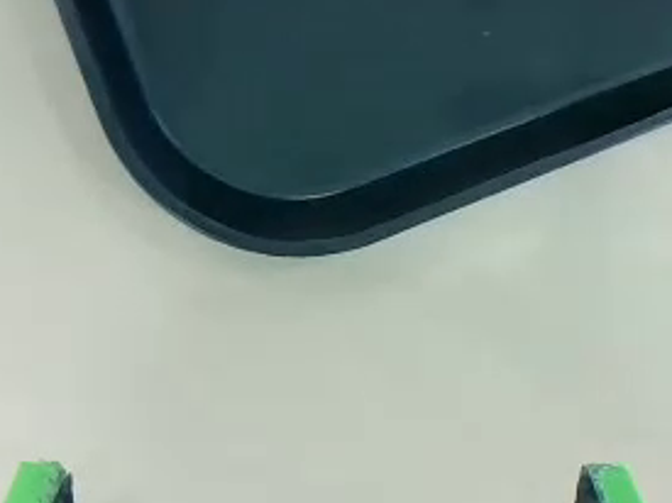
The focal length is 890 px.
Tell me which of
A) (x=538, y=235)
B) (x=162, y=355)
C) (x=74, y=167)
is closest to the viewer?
(x=74, y=167)

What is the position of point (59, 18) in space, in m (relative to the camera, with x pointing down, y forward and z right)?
(-0.060, 0.214, -0.071)

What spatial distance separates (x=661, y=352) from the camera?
0.30 meters

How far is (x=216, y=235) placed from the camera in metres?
0.24

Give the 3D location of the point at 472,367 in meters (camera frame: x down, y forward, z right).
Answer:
(0.038, 0.287, 0.045)

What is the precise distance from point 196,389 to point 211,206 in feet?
0.20

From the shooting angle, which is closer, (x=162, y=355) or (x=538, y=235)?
(x=162, y=355)

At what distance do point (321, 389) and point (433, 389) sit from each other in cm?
3.8

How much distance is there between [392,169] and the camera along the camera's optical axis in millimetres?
257

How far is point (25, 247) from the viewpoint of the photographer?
0.791ft

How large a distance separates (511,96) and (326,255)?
2.92 inches

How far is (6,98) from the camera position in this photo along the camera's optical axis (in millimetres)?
229

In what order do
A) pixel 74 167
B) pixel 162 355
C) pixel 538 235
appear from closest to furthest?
pixel 74 167 → pixel 162 355 → pixel 538 235

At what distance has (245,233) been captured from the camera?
9.42 inches

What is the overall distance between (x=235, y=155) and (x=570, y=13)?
0.11m

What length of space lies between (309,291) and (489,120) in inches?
2.96

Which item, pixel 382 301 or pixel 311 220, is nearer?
pixel 311 220

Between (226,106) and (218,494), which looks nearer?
(226,106)

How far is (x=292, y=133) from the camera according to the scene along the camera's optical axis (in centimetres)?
24.8

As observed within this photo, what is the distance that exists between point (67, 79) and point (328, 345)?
112mm

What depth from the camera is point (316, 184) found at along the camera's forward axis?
0.831 feet

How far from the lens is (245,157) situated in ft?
0.81

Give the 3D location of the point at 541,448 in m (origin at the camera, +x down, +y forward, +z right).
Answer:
(0.070, 0.303, 0.073)
